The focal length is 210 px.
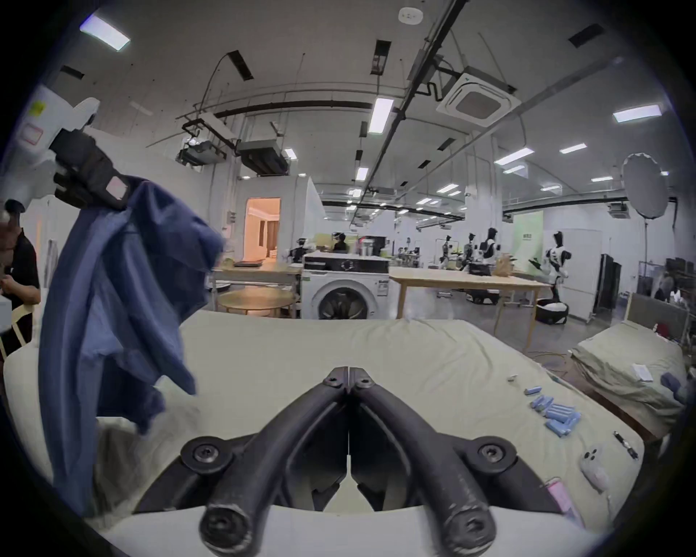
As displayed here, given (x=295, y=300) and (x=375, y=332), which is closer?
(x=375, y=332)

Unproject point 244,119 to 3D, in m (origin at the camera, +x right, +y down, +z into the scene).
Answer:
(-3.115, -4.810, 4.495)

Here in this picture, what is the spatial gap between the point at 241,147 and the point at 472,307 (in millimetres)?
6407

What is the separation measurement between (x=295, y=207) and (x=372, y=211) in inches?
126.49

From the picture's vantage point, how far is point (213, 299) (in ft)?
5.232

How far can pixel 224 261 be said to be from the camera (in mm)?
1564

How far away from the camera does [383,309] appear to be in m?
1.398

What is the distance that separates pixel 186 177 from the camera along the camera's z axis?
158.35 inches

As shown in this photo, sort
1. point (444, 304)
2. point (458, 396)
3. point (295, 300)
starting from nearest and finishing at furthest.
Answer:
1. point (458, 396)
2. point (295, 300)
3. point (444, 304)

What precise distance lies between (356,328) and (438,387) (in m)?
0.444

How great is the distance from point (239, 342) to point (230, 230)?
6094 mm

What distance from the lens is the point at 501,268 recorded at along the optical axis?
188.6 centimetres

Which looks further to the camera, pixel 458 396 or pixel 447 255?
pixel 447 255

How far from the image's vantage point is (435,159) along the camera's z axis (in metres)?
7.385

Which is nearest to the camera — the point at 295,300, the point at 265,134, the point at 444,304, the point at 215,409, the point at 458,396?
the point at 215,409

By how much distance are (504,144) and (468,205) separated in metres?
2.762

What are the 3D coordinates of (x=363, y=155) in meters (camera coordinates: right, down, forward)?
(0.633, -5.167, 7.656)

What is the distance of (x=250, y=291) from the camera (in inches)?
75.87

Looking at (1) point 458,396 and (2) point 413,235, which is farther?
(2) point 413,235

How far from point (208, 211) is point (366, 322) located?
20.404 feet

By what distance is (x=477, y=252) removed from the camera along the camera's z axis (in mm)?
4260

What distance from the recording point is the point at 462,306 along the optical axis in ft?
11.308

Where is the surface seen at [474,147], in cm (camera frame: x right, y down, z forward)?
(411.6, -427.4, 497.5)
